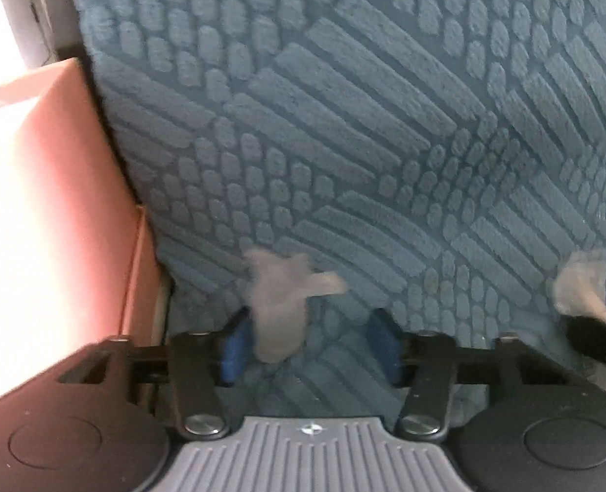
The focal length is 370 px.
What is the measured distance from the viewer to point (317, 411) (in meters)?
0.135

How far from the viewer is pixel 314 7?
0.079m

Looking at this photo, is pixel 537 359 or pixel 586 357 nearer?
pixel 537 359

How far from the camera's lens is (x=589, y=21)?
0.073 meters

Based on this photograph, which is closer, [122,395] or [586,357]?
[122,395]

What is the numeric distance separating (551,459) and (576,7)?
4.82 inches

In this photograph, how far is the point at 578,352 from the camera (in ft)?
0.427

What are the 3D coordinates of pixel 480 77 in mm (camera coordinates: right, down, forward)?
(54, -51, 93)

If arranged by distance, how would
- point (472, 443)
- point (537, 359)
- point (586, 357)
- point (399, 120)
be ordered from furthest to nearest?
point (586, 357), point (399, 120), point (537, 359), point (472, 443)

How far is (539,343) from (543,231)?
52mm

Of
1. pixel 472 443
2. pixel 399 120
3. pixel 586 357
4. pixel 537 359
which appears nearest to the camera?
pixel 472 443

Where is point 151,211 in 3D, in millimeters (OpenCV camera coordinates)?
(-59, -13, 134)

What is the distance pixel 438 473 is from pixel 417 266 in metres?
0.103

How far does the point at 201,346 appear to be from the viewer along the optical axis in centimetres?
9.3

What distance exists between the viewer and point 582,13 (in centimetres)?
7.2

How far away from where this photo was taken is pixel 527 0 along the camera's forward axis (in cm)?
7.3

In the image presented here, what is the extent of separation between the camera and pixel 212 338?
9.9 centimetres

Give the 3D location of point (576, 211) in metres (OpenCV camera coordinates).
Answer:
(0.122, -0.014, 0.129)

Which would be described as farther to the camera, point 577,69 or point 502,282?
point 502,282

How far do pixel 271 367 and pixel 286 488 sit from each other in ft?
0.314

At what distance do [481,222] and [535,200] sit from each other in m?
0.026

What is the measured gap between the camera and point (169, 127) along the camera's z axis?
105 mm

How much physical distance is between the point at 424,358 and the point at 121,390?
0.074 m
